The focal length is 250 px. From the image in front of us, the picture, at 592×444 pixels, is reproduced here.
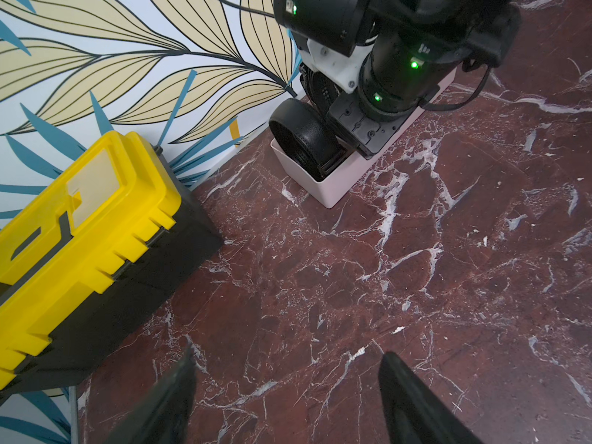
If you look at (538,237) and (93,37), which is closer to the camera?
(538,237)

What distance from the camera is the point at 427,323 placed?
0.948 ft

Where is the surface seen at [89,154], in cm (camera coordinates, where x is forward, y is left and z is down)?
(33.2, 28.5, -8.7)

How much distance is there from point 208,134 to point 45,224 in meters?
0.29

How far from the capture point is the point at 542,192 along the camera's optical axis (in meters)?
0.31

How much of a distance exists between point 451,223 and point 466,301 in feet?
0.30

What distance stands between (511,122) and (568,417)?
32.0 centimetres

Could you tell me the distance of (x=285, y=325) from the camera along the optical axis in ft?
1.11

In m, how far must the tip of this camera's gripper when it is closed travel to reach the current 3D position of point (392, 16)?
0.18

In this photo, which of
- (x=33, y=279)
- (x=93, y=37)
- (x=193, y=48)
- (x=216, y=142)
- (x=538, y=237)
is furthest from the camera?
(x=216, y=142)

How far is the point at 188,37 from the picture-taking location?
37.9 cm

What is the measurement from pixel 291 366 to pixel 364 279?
13.8 centimetres

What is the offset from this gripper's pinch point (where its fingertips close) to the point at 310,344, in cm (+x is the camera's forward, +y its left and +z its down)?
(22.3, -2.1, 9.6)

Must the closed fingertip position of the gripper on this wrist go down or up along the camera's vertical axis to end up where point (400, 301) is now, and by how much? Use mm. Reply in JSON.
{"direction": "down", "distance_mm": 40}

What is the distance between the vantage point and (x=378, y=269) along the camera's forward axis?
329 mm

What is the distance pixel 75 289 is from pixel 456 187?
0.49m

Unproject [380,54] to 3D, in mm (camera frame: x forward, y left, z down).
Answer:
(182, -61, -113)

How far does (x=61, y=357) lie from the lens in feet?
1.10

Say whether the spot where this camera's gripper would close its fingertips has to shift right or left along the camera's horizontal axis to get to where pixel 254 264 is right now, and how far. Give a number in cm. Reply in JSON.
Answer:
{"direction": "left", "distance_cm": 6.3}

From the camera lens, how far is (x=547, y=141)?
328 millimetres

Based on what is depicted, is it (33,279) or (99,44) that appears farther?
(99,44)

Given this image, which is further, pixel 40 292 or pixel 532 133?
pixel 532 133

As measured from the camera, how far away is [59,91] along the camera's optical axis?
33.5 centimetres

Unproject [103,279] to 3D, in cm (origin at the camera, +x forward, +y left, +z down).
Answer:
(28.5, 22.7, 6.3)

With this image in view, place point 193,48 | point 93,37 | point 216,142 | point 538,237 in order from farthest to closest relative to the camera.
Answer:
point 216,142 > point 193,48 > point 93,37 > point 538,237

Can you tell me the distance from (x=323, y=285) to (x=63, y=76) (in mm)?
446

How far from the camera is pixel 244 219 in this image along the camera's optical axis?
0.43m
